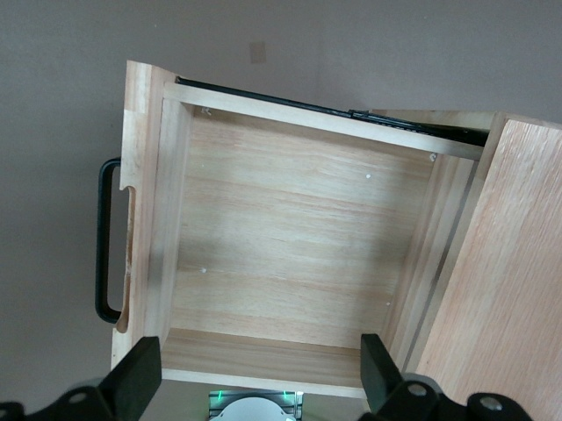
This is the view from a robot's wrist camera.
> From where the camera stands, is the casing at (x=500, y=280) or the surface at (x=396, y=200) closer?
casing at (x=500, y=280)
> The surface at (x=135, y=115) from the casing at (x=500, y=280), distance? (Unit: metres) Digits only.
0.319
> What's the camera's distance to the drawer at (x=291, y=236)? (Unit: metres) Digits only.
0.393
